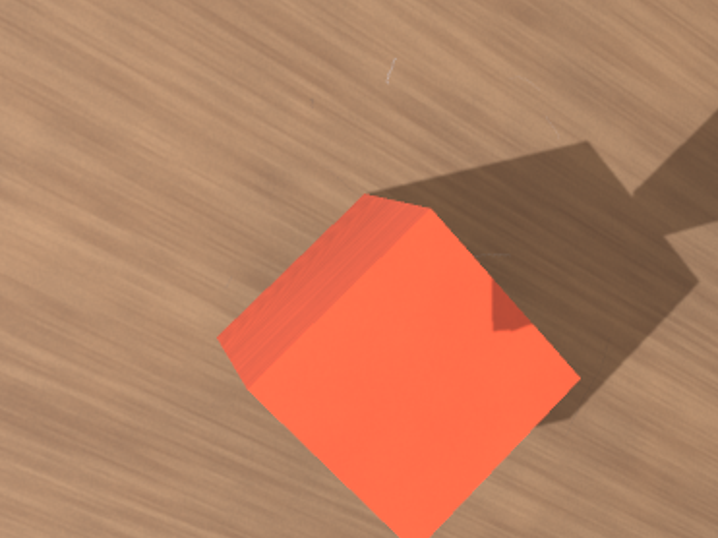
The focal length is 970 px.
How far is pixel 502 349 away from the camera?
200 millimetres

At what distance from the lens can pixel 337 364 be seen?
19.2cm

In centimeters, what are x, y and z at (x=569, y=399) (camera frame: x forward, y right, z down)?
(26.3, 5.7, 3.5)

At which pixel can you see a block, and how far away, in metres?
(397, 362), 0.195 metres

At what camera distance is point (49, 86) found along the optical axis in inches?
8.61

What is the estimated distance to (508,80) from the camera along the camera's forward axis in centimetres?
24.6

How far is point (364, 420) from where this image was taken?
19.5 cm

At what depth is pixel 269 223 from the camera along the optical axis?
23.5cm

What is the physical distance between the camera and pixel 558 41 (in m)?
0.248

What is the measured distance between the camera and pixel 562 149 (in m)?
0.253
